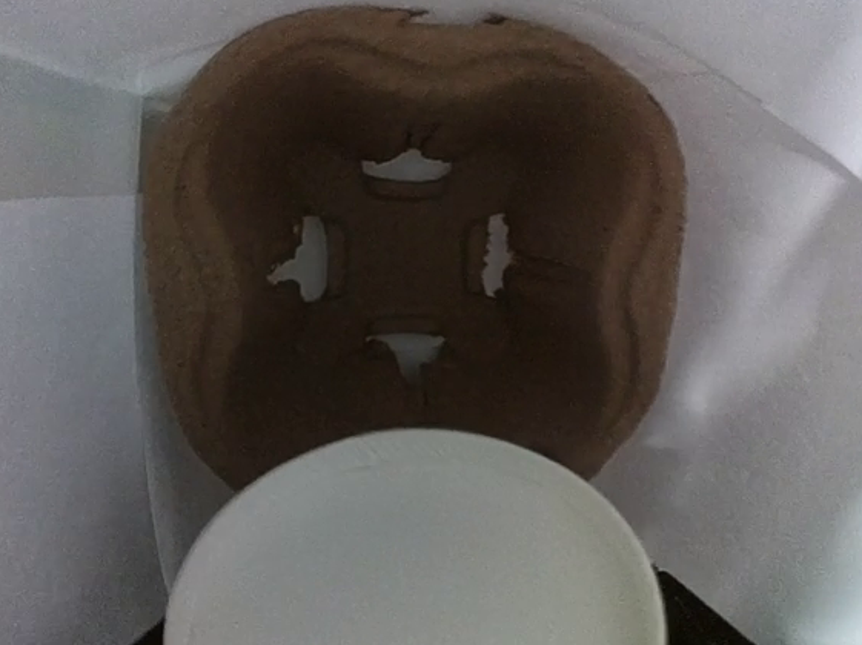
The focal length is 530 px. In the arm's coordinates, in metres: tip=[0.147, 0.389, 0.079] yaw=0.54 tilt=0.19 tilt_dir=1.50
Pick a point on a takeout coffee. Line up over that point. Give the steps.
Takeout coffee: at (415, 587)
Spot straight below the gripper: (418, 451)
Error right in the image ≈ -0.005 m
Error up in the image ≈ 0.028 m, after correcting for the viewing angle (in raw pixels, the point is below the landing spot)
Image right, in the arm's axes = (cos(yaw), sin(yaw)) = (cos(0.54), sin(0.54)) = (0.858, 0.514)
Image up, in the arm's axes = (-sin(yaw), cos(yaw)) = (-0.514, 0.858)
Move = error right * image right + error up * image up = -0.005 * (0.858, 0.514) + 0.028 * (-0.514, 0.858) = (-0.019, 0.021) m
Goal = tip + move = (0.147, 0.389) + (-0.019, 0.021) = (0.128, 0.410) m
Length of the move = sqrt((-0.019)^2 + 0.021^2) = 0.028 m
Lined up already (within 0.02 m)? 0.028 >= 0.02, so no
